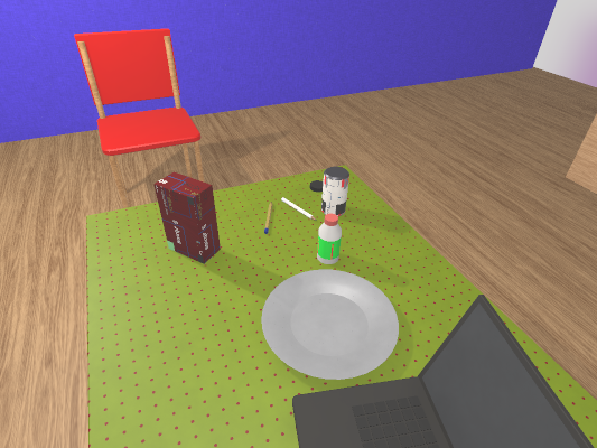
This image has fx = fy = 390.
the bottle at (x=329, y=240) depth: 85.9 cm.
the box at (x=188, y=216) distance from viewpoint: 82.6 cm.
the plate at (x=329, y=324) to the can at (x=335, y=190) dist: 36.7 cm.
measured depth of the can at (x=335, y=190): 99.7 cm.
